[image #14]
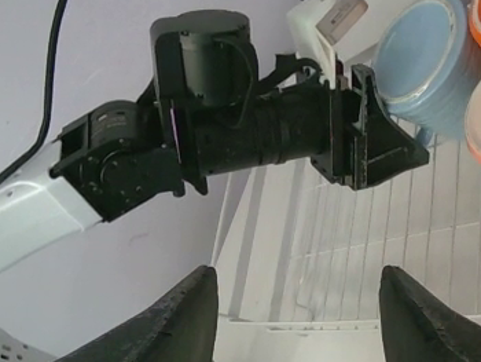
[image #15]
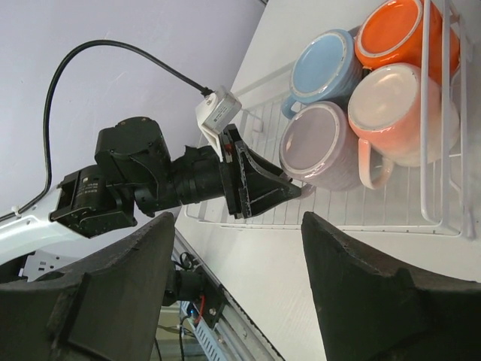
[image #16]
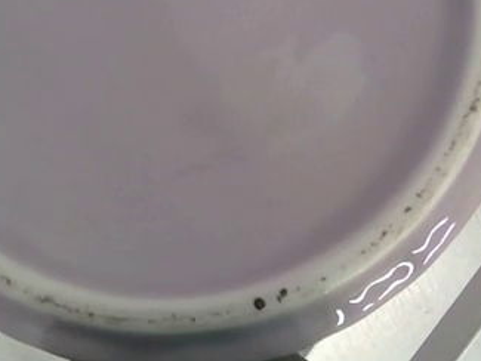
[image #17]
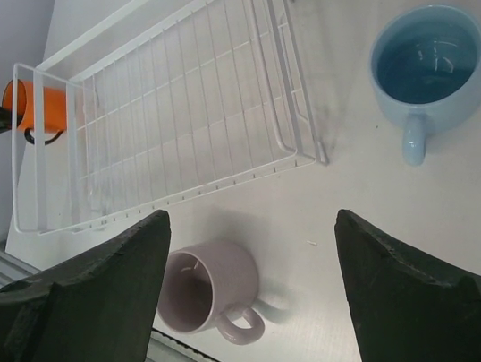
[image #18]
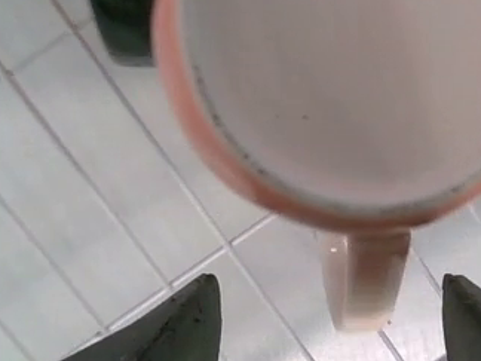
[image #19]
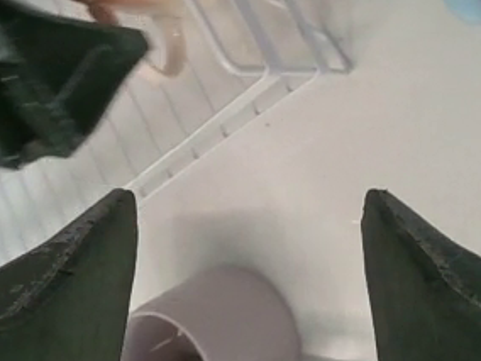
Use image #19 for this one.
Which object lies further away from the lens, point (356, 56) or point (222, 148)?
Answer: point (222, 148)
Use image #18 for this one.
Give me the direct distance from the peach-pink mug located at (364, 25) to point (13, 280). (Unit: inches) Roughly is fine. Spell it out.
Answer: seven inches
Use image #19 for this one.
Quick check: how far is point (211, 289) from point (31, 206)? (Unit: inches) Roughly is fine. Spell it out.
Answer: nine inches
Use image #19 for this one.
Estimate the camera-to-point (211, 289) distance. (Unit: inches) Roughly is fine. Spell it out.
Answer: seventeen inches
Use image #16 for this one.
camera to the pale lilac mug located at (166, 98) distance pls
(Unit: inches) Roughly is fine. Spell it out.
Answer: three inches
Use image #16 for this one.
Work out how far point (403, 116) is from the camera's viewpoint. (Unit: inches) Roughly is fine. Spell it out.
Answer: three inches
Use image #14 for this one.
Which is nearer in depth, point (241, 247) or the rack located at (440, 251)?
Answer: the rack located at (440, 251)
